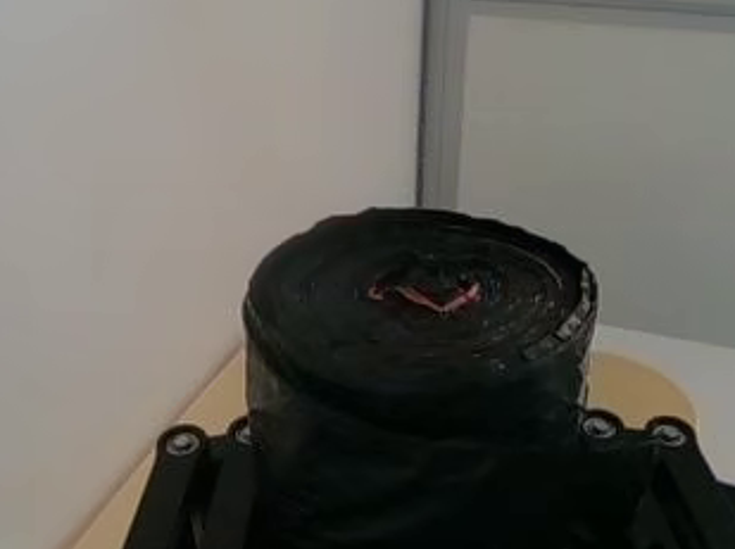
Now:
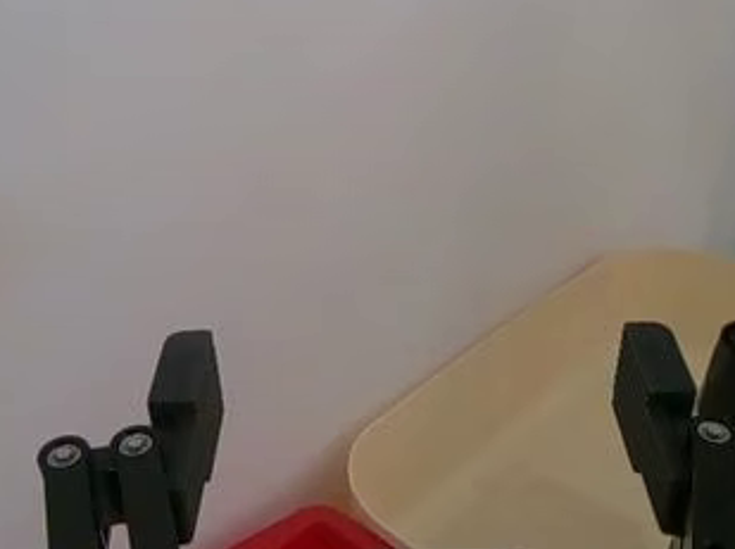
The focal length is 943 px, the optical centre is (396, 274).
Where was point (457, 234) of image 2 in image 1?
[39, 391]
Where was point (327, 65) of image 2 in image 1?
out of view
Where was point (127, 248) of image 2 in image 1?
out of view
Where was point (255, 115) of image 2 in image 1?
out of view
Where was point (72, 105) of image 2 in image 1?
out of view
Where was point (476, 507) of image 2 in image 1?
out of view
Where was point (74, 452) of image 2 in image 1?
on the gripper
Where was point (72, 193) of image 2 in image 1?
out of view
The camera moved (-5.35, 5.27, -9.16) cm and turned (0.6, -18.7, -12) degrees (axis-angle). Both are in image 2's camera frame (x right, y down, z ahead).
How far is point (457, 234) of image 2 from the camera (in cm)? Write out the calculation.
Match in image 1: (39, 391)
Lens distortion: small
Corrected for the turn = (39, 391) rotated by (-0.6, 18.7, 12) degrees = (344, 352)
Disparity in y = 352 - 234 = 118 px
Pixels from centre = 352 - 274 = 78 px
Depth = (focal length * move down - pixels from centre * move ahead) / disparity = (943 * 5.27 - 78 * (-9.16)) / 118 = (4969.61 - (-714.48)) / 118 = 5684.09 / 118 = 48.2 cm
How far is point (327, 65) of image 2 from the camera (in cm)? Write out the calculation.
Match in image 1: out of view, so can't triangulate
Estimated depth: about 36.6 cm
